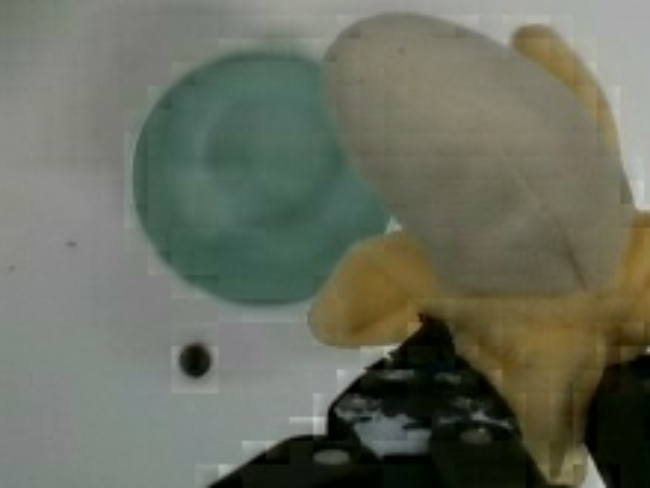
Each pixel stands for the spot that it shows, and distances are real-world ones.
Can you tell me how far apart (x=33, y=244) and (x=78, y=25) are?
113mm

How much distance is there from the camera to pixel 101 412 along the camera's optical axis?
1.494 ft

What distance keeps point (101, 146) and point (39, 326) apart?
0.095 meters

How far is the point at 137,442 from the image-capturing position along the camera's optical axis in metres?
0.454

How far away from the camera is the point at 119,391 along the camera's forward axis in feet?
1.495

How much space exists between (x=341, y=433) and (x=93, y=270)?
359mm

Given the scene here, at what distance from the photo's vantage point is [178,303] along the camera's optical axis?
0.454m

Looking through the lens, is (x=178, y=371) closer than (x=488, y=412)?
No

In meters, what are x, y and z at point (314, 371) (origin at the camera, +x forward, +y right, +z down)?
(0.450, -0.005, 0.062)

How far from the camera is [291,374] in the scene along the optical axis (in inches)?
17.75

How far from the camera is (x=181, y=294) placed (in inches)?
17.87

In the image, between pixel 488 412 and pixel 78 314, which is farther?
pixel 78 314

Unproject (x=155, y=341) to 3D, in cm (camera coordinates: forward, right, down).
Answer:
(45.5, -8.4, 4.8)

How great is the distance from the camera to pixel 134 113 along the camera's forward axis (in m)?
0.460

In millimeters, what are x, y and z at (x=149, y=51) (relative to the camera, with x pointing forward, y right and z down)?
(462, -89, -98)

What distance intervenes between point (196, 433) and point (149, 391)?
0.031 meters

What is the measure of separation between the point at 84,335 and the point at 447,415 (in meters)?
0.364

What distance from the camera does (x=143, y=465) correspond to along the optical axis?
453 millimetres

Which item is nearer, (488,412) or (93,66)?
(488,412)

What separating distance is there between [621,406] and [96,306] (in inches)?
14.01

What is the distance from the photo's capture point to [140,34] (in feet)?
1.514
